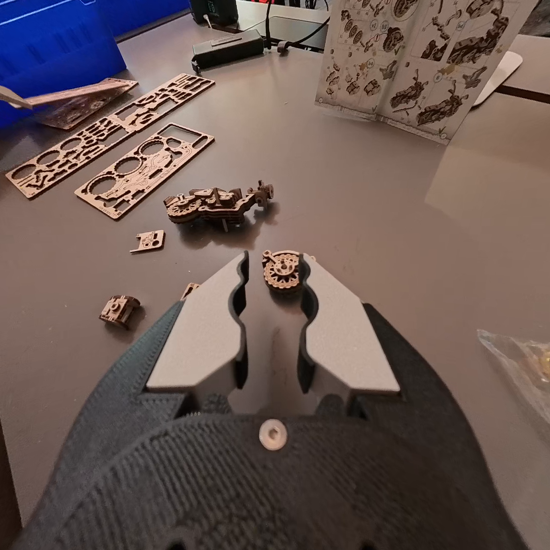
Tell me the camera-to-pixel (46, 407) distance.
16.4 cm
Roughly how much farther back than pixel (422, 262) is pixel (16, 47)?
18.3 cm
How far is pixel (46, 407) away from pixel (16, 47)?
55.8 cm
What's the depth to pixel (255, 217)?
23.1 cm
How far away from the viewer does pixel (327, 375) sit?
6.7 cm
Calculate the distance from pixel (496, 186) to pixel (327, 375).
26.3 cm
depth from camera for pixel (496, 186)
21.3 cm
